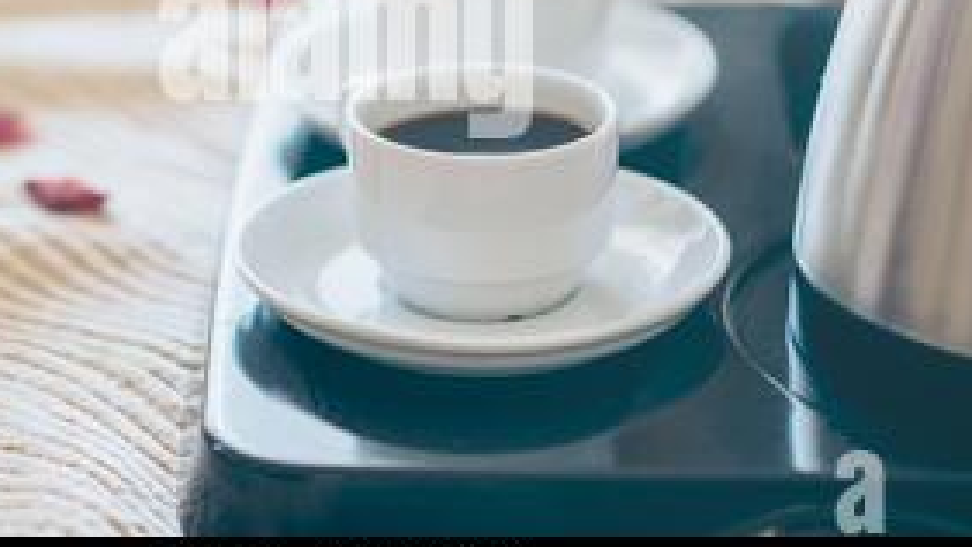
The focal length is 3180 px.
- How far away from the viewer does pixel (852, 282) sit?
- 92.5 cm.
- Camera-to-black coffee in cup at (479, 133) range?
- 96.9 cm.
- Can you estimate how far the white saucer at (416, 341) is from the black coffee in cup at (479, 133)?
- 9.6 cm.
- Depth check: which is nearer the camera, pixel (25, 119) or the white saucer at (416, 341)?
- The white saucer at (416, 341).
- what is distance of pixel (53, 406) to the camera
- 98.6 cm.
